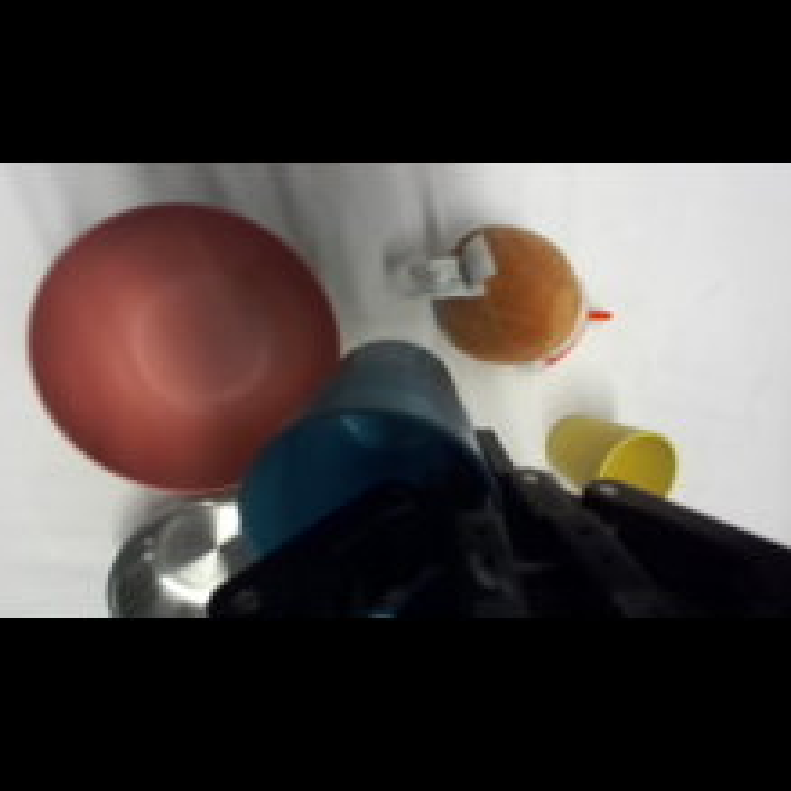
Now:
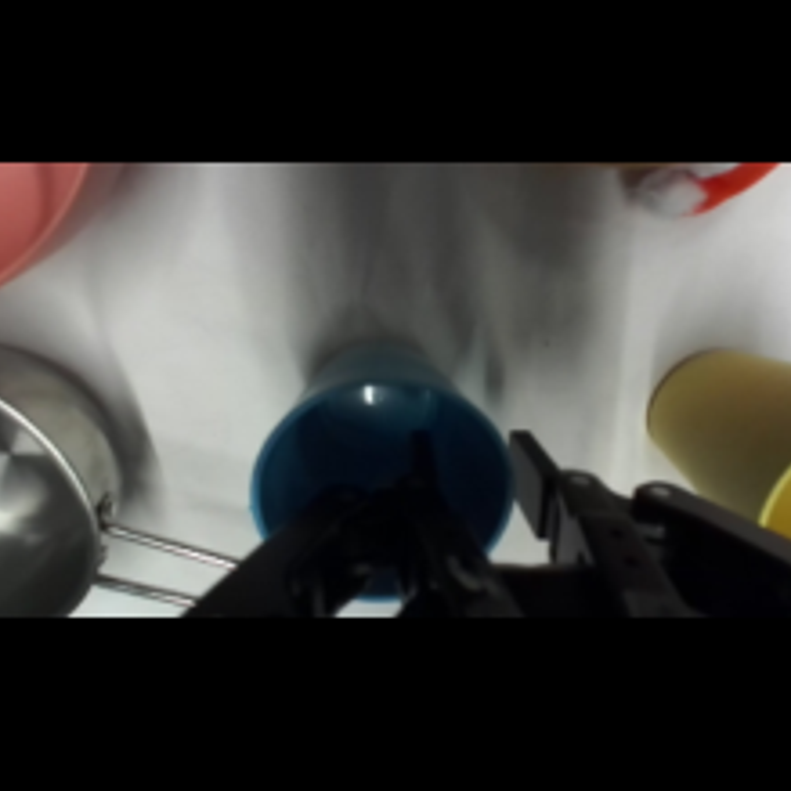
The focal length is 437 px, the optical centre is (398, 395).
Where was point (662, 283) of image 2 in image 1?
[539, 391]
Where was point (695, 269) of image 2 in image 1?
[551, 382]
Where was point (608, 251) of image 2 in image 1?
[513, 382]
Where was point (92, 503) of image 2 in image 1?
hidden
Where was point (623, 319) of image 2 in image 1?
[526, 410]
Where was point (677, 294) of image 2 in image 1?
[547, 394]
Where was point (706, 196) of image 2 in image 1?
[548, 362]
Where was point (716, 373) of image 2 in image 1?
[571, 429]
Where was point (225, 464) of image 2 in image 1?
hidden
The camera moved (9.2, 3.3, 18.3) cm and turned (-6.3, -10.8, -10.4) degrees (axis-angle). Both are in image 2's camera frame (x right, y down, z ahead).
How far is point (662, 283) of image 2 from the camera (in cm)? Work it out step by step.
Match in image 1: (539, 391)
Lens distortion: small
With the camera's turn undone = (539, 391) rotated by (6.3, 10.8, 10.4) degrees = (640, 376)
Parallax in y = 376 - 283 = 93 px
Pixels from centre = 376 - 395 = -19 px
Depth = (focal length * move down - pixels from centre * move ahead) / parallax = (437 * 3.3 - (-19) * 18.3) / 93 = (1442.1 - (-347.7)) / 93 = 1789.8 / 93 = 19.2 cm
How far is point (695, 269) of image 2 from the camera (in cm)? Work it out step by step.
Match in image 1: (551, 382)
Lens distortion: small
With the camera's turn undone = (551, 382) rotated by (6.3, 10.8, 10.4) degrees = (657, 369)
Parallax in y = 369 - 269 = 100 px
Pixels from centre = 369 - 395 = -26 px
Depth = (focal length * move down - pixels from centre * move ahead) / parallax = (437 * 3.3 - (-26) * 18.3) / 100 = (1442.1 - (-475.8)) / 100 = 1917.9 / 100 = 19.2 cm
